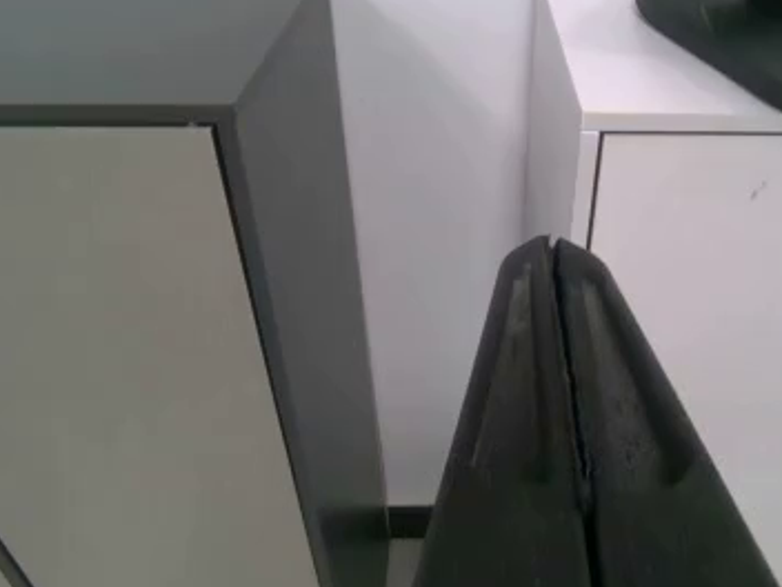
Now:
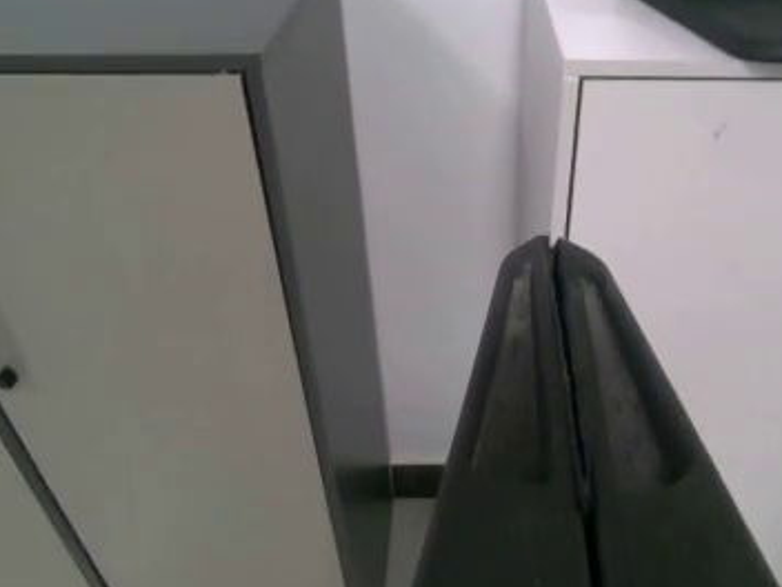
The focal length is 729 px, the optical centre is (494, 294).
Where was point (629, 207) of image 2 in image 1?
[653, 271]
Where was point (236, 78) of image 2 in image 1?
[206, 131]
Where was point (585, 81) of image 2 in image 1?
[606, 136]
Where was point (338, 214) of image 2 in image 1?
[330, 259]
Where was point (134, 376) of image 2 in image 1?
[102, 446]
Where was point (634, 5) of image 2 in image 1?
[659, 43]
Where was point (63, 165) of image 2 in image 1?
[13, 226]
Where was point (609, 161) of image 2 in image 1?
[632, 221]
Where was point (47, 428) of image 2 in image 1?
[9, 497]
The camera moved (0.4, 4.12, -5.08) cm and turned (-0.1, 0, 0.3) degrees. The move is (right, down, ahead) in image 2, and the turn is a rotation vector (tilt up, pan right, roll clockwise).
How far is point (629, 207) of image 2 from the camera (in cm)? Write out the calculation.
Same point in image 1: (653, 271)
Lens distortion: small
Corrected for the turn = (653, 271) rotated by (0.1, 0, -0.3) degrees = (653, 269)
Disparity in y = 269 - 207 = 62 px
Pixels from centre = 269 - 294 = -25 px
Depth = (focal length · move down - pixels from centre · move ahead) / disparity = (729 · 4.12 - (-25) · (-5.08)) / 62 = (3003.48 - 127) / 62 = 2876.48 / 62 = 46.4 cm
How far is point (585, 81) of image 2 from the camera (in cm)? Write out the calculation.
Same point in image 1: (606, 136)
Lens distortion: small
Corrected for the turn = (606, 136) rotated by (0.1, 0, -0.3) degrees = (605, 134)
Disparity in y = 134 - 81 = 53 px
Pixels from centre = 134 - 294 = -160 px
Depth = (focal length · move down - pixels from centre · move ahead) / disparity = (729 · 4.12 - (-160) · (-5.08)) / 53 = (3003.48 - 812.8) / 53 = 2190.68 / 53 = 41.3 cm
